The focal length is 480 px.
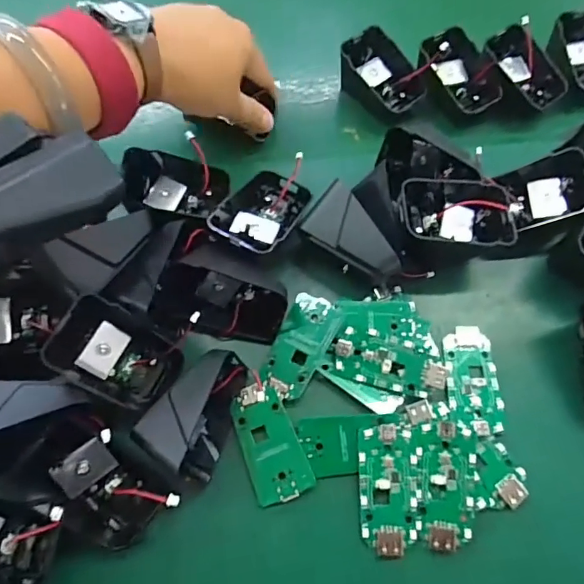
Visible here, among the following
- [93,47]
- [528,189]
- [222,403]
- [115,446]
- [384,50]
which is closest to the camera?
[93,47]

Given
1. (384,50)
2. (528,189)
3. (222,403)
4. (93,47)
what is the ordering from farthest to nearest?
(384,50) → (528,189) → (222,403) → (93,47)

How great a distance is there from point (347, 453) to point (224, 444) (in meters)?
0.070

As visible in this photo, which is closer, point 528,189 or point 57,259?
point 57,259

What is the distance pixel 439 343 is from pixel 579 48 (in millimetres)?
291

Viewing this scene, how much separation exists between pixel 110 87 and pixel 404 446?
0.238 metres

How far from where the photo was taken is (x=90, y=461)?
9.65 inches

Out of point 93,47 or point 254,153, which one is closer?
point 93,47

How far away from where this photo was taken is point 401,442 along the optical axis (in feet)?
0.874

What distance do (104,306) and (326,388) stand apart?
0.135 meters

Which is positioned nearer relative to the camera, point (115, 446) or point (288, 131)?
point (115, 446)

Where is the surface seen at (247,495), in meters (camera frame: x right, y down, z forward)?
(-0.025, 0.112, 0.264)

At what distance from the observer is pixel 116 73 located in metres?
0.225

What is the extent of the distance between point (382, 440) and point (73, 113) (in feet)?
0.739

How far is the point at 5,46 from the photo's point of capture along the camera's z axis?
199mm

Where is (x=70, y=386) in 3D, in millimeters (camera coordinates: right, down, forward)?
(-117, 50, 253)

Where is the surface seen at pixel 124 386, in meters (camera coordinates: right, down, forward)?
(-0.097, 0.054, 0.276)

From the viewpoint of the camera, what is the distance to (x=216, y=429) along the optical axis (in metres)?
0.274

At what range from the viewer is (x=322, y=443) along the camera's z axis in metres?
0.269

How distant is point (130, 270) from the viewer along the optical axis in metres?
0.278

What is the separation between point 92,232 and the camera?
0.268 meters

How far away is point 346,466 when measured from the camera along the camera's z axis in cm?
26.6

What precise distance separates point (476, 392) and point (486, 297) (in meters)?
0.066
